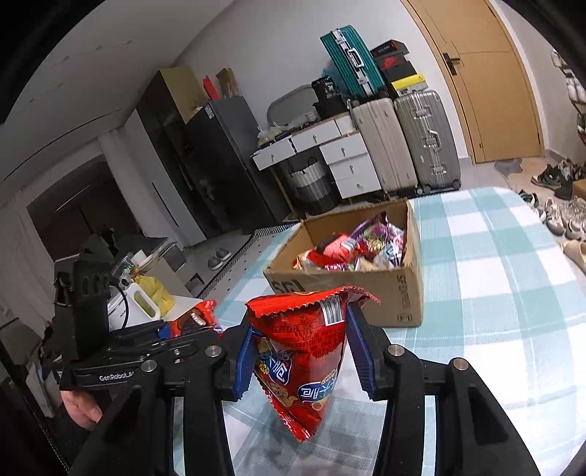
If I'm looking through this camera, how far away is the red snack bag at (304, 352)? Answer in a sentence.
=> The camera is separated from the red snack bag at (304, 352) by 0.3 feet.
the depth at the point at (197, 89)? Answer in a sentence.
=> The distance between the lens and the point at (197, 89) is 6.3 feet.
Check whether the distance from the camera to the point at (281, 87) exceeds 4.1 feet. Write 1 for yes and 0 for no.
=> 1
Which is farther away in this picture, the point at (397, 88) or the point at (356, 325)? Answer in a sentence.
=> Of the point at (397, 88) and the point at (356, 325), the one farther from the camera is the point at (397, 88).
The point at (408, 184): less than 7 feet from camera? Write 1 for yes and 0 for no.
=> 1
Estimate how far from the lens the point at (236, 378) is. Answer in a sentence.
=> The z-distance from the camera to the point at (236, 378) is 0.2 feet.
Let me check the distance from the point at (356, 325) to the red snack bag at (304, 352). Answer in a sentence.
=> The actual distance between the point at (356, 325) and the red snack bag at (304, 352) is close to 0.1 feet.
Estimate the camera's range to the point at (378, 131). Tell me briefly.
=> The point at (378, 131) is at a depth of 4.8 feet.
